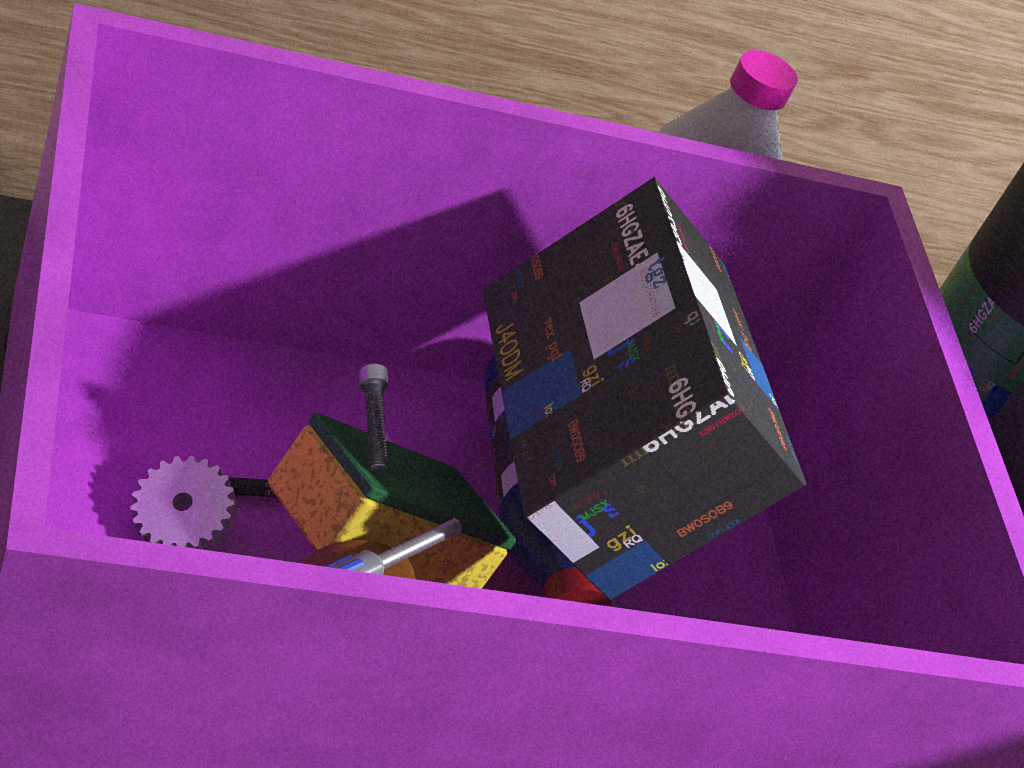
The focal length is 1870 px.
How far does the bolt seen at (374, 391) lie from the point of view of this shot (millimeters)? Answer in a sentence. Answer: The image puts the bolt seen at (374, 391) at a depth of 796 mm.
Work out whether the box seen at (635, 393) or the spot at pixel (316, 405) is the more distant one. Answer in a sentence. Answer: Of the two, the box seen at (635, 393) and the spot at pixel (316, 405), the farther is the spot at pixel (316, 405).
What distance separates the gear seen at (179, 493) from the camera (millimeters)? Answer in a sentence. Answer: As far as I can tell, the gear seen at (179, 493) is 818 mm from the camera.
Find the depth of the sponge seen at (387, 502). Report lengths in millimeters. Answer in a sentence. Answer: In this image, the depth of the sponge seen at (387, 502) is roughly 774 mm.
